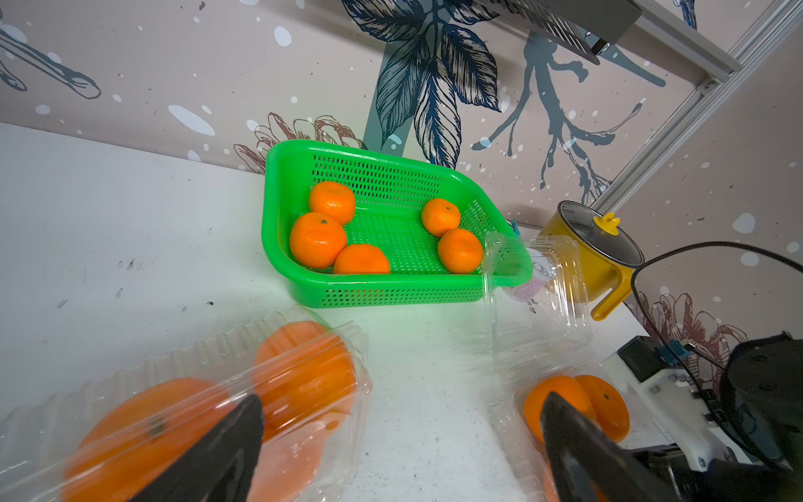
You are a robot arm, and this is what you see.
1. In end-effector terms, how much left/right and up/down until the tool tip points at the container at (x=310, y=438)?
Jog 54 mm to the left and 87 mm down.
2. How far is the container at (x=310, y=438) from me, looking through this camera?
171 mm or so.
